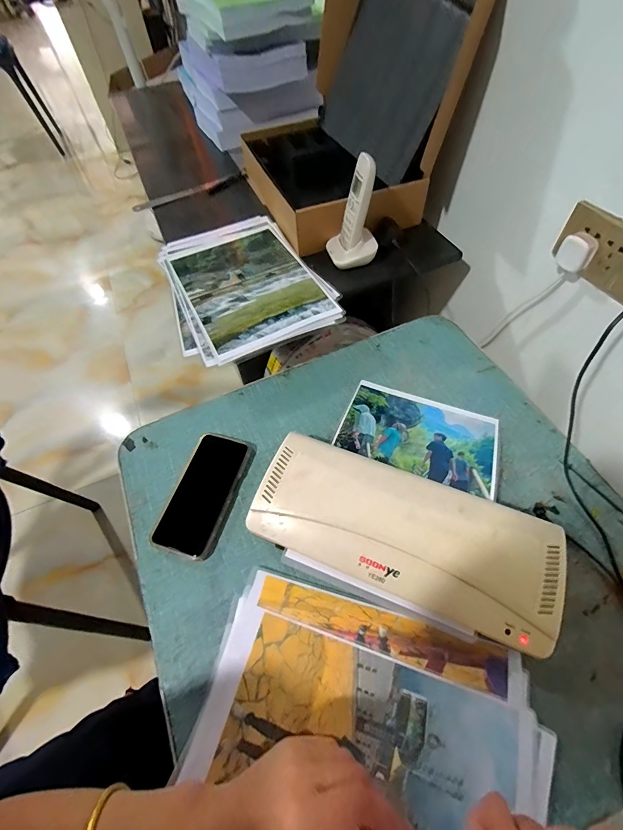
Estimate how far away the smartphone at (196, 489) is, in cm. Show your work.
Opposite edges: (226, 437), (177, 553)
Actual size across the view ≈ 16.9 cm
Size in the image = sqrt((226 - 177)^2 + (553 - 437)^2) = 126 px
Focal length ≈ 360 px
Depth = focal length * actual size / size in the image = 360 * 16.9 / 126 = 48.3 cm
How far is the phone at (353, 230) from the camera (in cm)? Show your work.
Opposite edges: (373, 158), (334, 265)
Actual size across the view ≈ 18.6 cm
Size in the image = sqrt((373 - 334)^2 + (265 - 158)^2) = 114 px
Depth = focal length * actual size / size in the image = 360 * 18.6 / 114 = 58.7 cm
